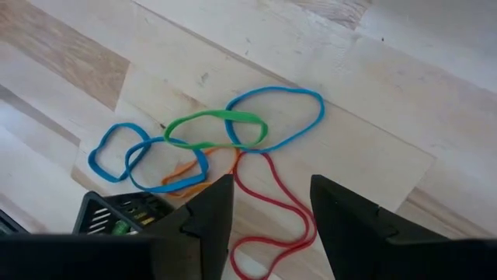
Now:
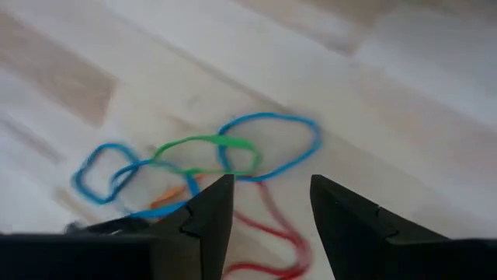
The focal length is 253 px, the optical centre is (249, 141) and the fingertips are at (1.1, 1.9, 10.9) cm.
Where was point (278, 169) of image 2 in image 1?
[284, 141]
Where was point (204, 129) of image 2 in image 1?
[213, 105]
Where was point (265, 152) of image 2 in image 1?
[271, 124]
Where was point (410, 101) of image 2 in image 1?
[412, 70]
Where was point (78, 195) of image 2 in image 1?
[94, 174]
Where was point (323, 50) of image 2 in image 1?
[326, 24]
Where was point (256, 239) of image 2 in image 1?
[263, 211]
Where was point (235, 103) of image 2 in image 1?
[242, 78]
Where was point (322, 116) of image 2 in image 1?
[327, 88]
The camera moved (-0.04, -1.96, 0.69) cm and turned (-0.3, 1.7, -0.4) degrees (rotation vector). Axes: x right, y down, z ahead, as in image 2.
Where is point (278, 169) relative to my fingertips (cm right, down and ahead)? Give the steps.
Same point in image 1: (284, 141)
Lens distortion: small
Corrected for the turn = (284, 141) rotated by (0.3, -1.7, 0.4) degrees = (276, 140)
Parallax in y = 140 - 169 = -29 px
Pixels from centre = 140 - 141 = -1 px
Depth = (focal length × move down - pixels from centre × move ahead) / parallax = (253 × (-1.96) - (-1) × 0.69) / (-29) = (-495.88 - (-0.69)) / (-29) = -495.19 / (-29) = 17.1 cm
Right of the camera = (x - centre x) × depth / focal length = (278 - 249) × 17.1 / 253 = 2.0 cm
Down from the camera = (y - centre y) × depth / focal length = (169 - 141) × 17.1 / 253 = 1.9 cm
Offset = (right, down, depth) - fingertips = (2.0, 1.9, 17.1) - (1.1, 1.9, 10.9) = (0.9, 0.0, 6.2) cm
Between the fingers? no
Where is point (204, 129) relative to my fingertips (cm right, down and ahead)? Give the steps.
Same point in image 1: (213, 105)
Lens distortion: small
Corrected for the turn = (213, 105) rotated by (0.3, -1.7, 0.4) degrees = (206, 103)
Parallax in y = 103 - 129 = -26 px
Pixels from centre = 103 - 141 = -38 px
Depth = (focal length × move down - pixels from centre × move ahead) / parallax = (253 × (-1.96) - (-38) × 0.69) / (-26) = (-495.88 - (-26.22)) / (-26) = -469.66 / (-26) = 18.1 cm
Right of the camera = (x - centre x) × depth / focal length = (204 - 249) × 18.1 / 253 = -3.2 cm
Down from the camera = (y - centre y) × depth / focal length = (129 - 141) × 18.1 / 253 = -0.9 cm
Offset = (right, down, depth) - fingertips = (-3.2, -0.9, 18.1) - (1.1, 1.9, 10.9) = (-4.3, -2.8, 7.2) cm
Between the fingers? no
